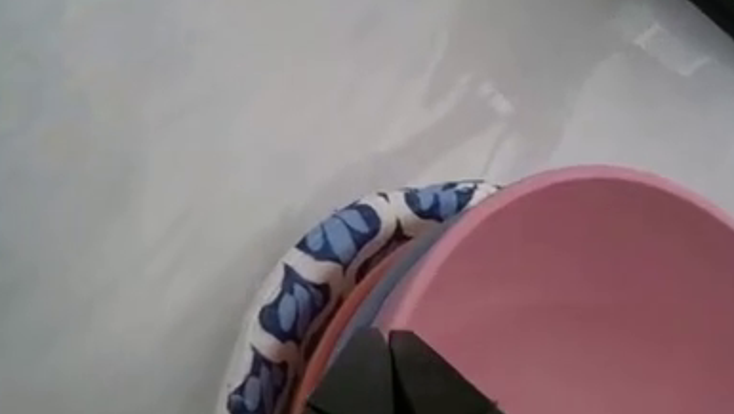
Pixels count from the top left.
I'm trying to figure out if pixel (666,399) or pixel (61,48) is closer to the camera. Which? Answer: Pixel (666,399).
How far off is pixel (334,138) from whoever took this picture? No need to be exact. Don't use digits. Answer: Twenty-eight centimetres.
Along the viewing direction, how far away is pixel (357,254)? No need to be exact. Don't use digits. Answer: Nineteen centimetres.
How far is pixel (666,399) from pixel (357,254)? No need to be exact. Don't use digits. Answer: Ten centimetres.
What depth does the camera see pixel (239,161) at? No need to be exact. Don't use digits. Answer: Twenty-six centimetres.
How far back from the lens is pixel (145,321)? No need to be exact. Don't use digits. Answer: Twenty-two centimetres.
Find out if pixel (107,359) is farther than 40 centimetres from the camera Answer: No.
